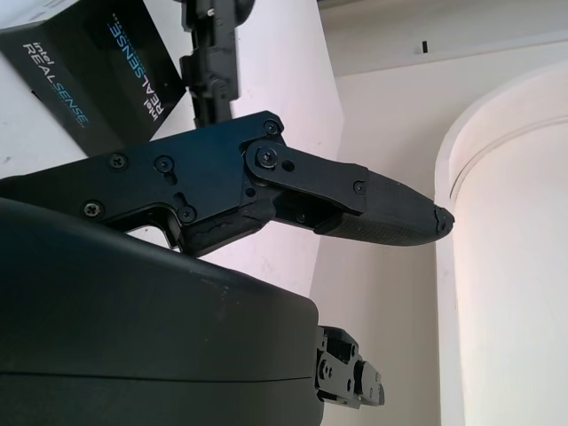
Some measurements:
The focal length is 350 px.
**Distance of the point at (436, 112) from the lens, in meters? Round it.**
About 1.16 m

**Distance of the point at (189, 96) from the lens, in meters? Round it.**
About 0.36 m

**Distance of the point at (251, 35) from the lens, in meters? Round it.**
About 0.48 m

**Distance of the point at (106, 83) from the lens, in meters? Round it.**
About 0.22 m

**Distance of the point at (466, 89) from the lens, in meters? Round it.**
About 1.16 m

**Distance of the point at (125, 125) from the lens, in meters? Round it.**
About 0.24 m

